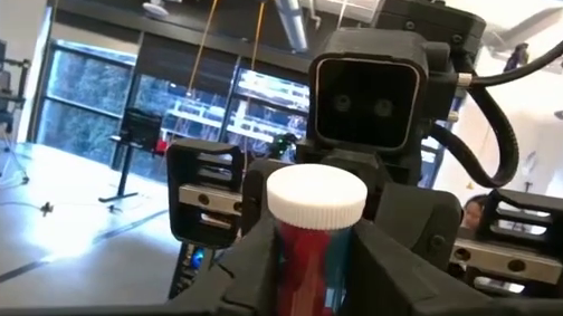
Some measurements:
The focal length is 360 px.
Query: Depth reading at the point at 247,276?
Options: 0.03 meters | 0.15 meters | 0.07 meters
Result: 0.07 meters
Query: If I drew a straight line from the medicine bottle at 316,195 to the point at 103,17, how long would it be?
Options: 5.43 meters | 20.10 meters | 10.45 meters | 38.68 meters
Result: 5.43 meters
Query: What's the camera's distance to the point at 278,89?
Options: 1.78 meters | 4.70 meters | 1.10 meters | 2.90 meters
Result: 4.70 meters
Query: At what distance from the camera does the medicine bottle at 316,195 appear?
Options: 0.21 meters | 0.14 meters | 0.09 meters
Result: 0.09 meters
